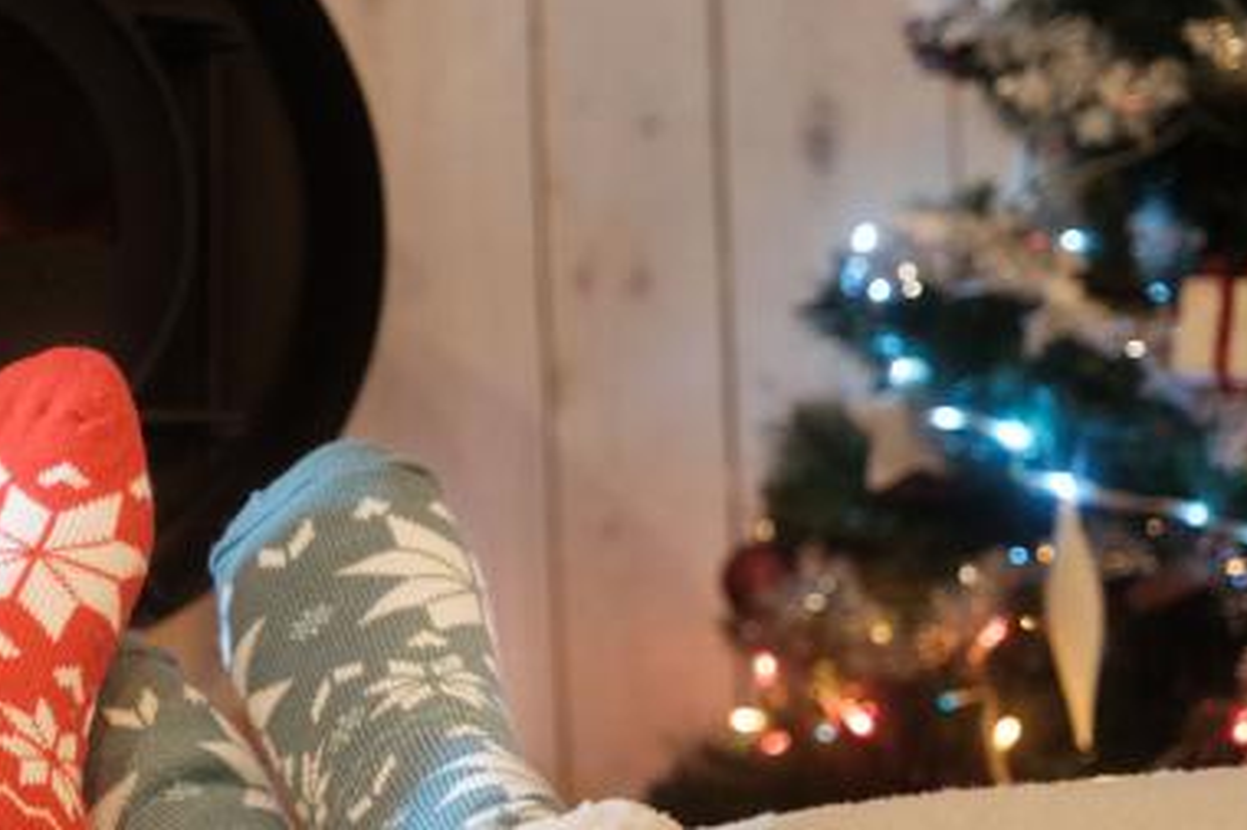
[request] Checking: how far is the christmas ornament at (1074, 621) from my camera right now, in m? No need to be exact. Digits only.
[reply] 1.7
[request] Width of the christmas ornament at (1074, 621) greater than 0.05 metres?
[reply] No.
